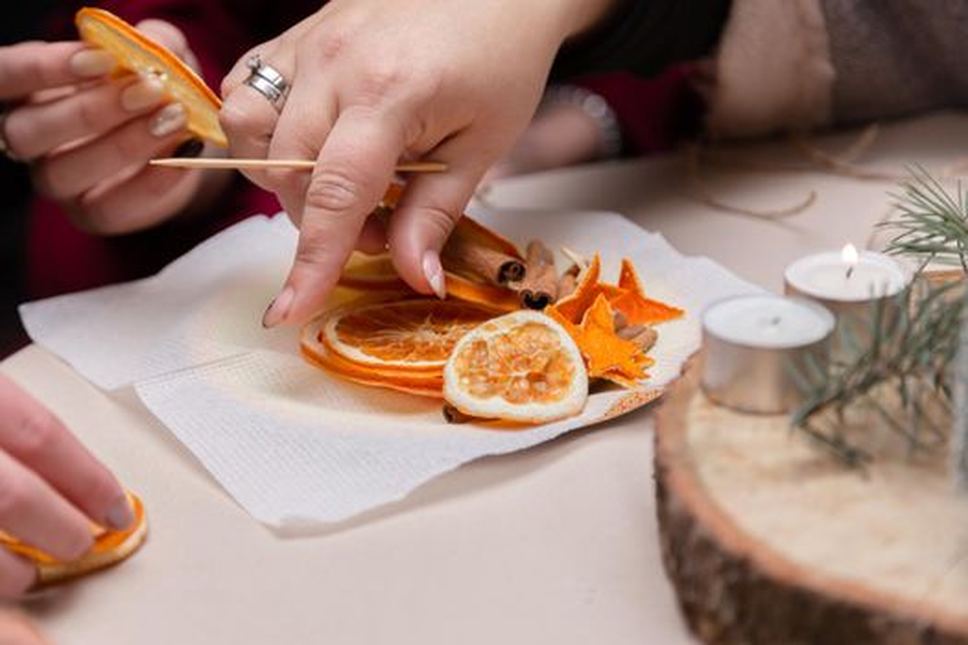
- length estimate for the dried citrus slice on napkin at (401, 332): 0.063 m
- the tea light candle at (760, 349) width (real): 0.038 m
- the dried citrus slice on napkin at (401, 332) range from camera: 0.709 m
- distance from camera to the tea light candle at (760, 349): 0.581 m
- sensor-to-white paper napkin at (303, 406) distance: 0.680 m
